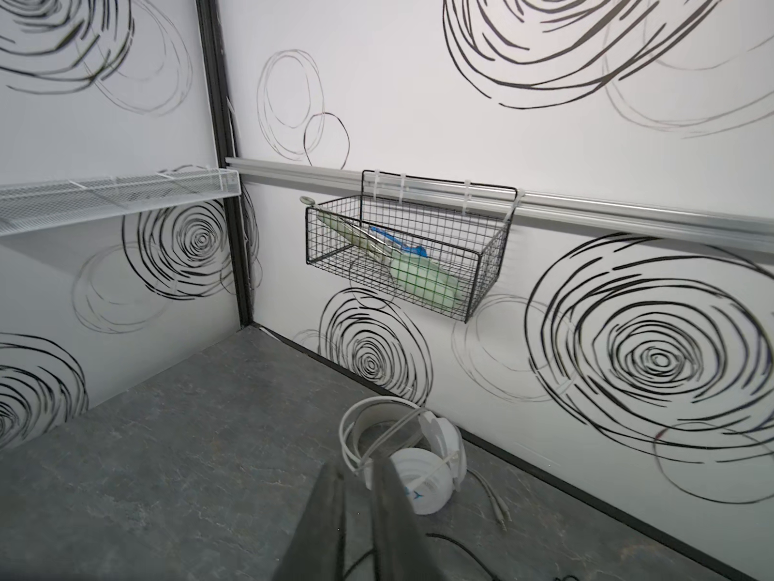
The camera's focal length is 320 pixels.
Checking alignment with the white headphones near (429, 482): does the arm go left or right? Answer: Right.
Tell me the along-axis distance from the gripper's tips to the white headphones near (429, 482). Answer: 226 millimetres.
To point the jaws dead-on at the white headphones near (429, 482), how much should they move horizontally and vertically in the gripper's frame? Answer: Right: 106 millimetres, down: 341 millimetres.
